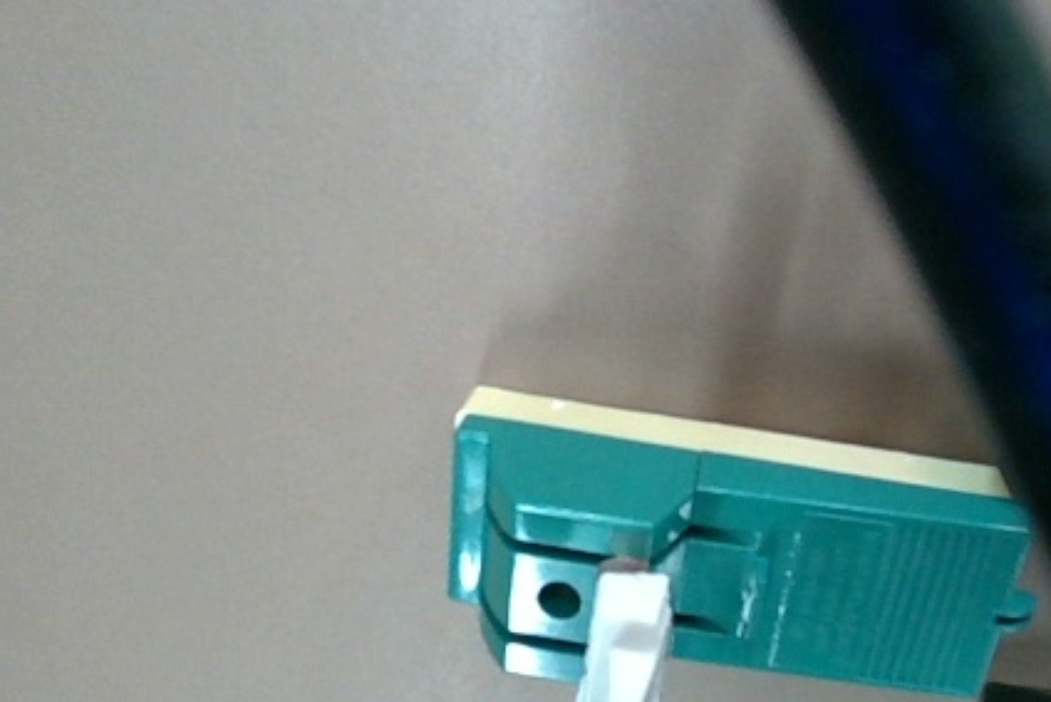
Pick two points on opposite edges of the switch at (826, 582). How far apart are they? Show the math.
Physical span ~ 12.0 cm
Edges: (453, 522), (1031, 615)
Apparent span = sqrt((1031 - 453)**2 + (615 - 522)**2) = 585 px
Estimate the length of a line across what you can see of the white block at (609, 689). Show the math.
Physical span ~ 1.3 cm
Edges: (578, 683), (651, 697)
Apparent span = sqrt((651 - 578)**2 + (697 - 683)**2) = 74 px
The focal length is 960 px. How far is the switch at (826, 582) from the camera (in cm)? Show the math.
Depth = focal length * physical span / apparent span = 960 * 12.0 / 585 = 19.7 cm
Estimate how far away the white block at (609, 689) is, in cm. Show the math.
Depth = focal length * physical span / apparent span = 960 * 1.3 / 74 = 16.9 cm
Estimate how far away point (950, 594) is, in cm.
19.1
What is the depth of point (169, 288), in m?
0.22
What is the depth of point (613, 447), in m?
0.20
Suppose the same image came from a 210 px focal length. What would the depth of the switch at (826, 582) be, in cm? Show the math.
Depth = focal length * physical span / apparent span = 210 * 12.0 / 585 = 4.3 cm
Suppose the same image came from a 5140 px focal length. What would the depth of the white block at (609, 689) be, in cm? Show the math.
Depth = focal length * physical span / apparent span = 5140 * 1.3 / 74 = 90.3 cm
